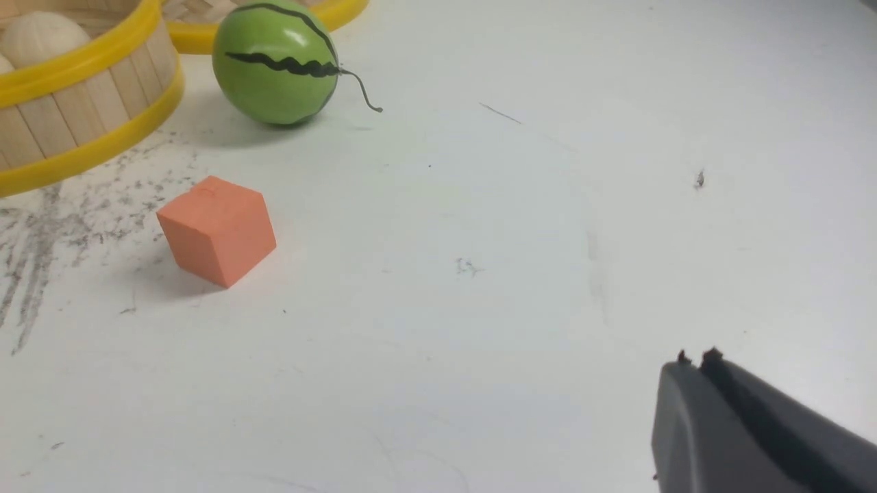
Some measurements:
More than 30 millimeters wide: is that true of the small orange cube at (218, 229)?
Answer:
Yes.
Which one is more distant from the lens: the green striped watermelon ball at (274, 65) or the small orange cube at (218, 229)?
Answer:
The green striped watermelon ball.
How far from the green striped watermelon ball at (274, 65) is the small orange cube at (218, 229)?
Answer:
5.0 inches.
